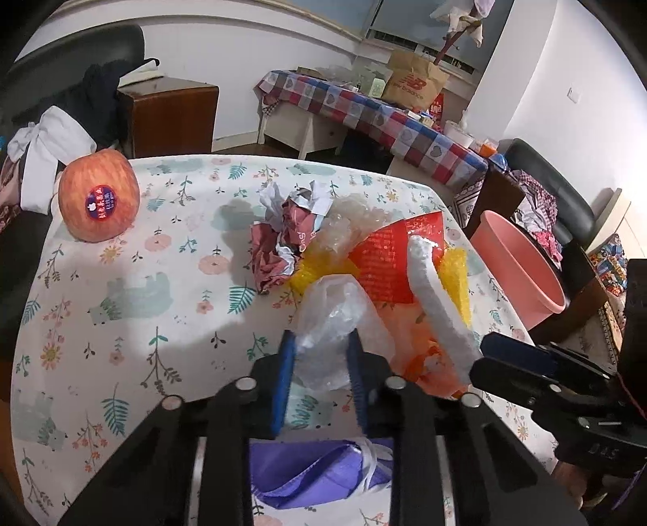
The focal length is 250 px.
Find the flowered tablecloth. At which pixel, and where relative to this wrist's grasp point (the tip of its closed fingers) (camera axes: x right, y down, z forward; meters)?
(120, 308), offset (-0.136, -0.012, -0.003)

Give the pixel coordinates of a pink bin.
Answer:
(521,267)

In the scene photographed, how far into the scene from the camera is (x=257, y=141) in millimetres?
1453

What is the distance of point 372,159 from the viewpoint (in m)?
1.634

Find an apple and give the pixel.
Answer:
(98, 196)

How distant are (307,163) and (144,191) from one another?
0.657 ft

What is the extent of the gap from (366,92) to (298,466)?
60.93 inches

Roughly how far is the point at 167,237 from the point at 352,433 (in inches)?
7.84

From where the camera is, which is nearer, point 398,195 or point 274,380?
point 274,380

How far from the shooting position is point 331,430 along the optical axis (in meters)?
0.125

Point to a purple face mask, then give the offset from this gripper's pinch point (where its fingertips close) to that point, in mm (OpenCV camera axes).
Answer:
(315, 473), offset (-2, 52, -46)

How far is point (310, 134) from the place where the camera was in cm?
127.2

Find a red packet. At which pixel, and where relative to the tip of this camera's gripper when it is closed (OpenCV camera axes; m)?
[388, 258], offset (0.047, -0.046, 0.039)

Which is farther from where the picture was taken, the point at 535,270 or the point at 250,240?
the point at 535,270

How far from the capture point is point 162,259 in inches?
6.44

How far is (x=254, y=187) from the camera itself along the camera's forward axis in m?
0.251

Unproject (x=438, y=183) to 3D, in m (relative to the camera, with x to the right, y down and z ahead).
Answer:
(0.535, -0.423, 1.005)

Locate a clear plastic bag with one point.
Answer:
[335,315]

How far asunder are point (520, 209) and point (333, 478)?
1.371 meters

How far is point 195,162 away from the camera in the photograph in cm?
23.5

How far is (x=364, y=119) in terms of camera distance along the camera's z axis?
1016mm

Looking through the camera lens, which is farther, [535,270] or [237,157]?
[535,270]

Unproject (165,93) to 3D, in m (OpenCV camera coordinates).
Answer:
(-0.275, -0.319, 0.284)
